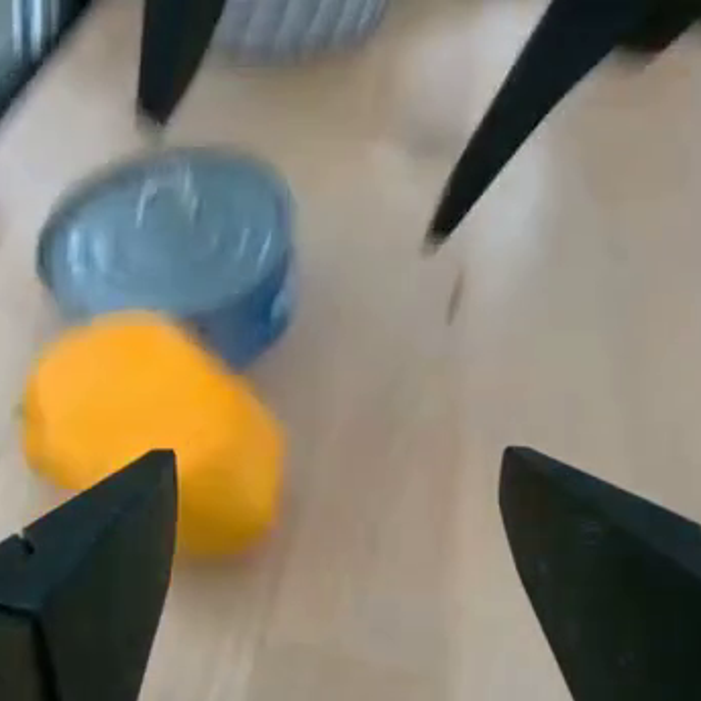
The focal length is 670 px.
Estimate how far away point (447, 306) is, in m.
0.230
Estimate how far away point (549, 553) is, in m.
0.091
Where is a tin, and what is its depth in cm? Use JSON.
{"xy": [170, 233], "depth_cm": 22.2}
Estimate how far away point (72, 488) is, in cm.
15.5
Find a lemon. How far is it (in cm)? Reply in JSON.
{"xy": [153, 426], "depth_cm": 15.4}
